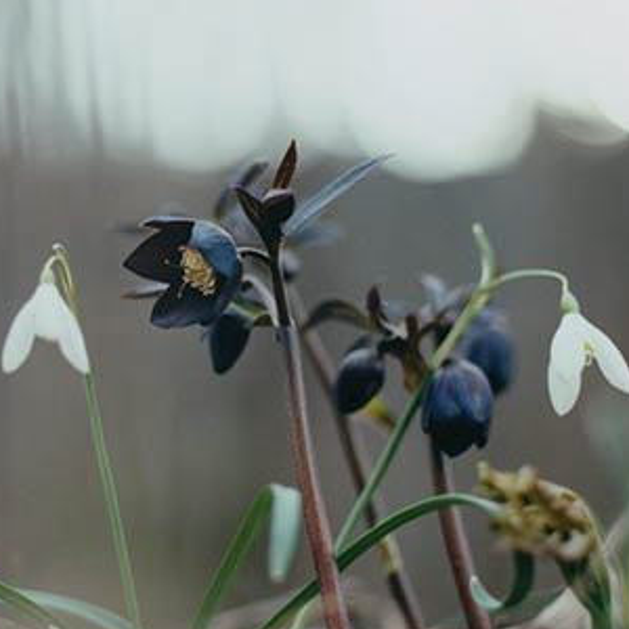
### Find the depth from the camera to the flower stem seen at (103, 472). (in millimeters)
292 mm.

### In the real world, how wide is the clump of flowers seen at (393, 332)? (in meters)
0.089 m.

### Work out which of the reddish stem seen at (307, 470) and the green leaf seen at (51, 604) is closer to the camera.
The reddish stem.

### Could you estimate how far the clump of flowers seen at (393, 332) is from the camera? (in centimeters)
31.4 cm.

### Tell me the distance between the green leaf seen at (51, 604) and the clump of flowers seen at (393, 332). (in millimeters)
112 mm.

